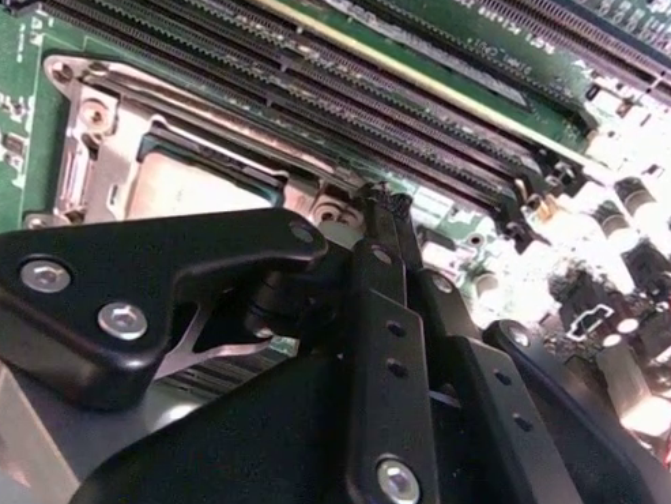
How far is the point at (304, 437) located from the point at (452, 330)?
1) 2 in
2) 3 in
1
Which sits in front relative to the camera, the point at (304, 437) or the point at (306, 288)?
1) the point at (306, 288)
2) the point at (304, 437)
2
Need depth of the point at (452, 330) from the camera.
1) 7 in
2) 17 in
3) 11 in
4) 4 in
4
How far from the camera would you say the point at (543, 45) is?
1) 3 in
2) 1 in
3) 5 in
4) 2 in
3
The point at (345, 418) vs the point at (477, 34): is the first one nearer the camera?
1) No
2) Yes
2
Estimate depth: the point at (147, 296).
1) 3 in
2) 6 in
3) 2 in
1
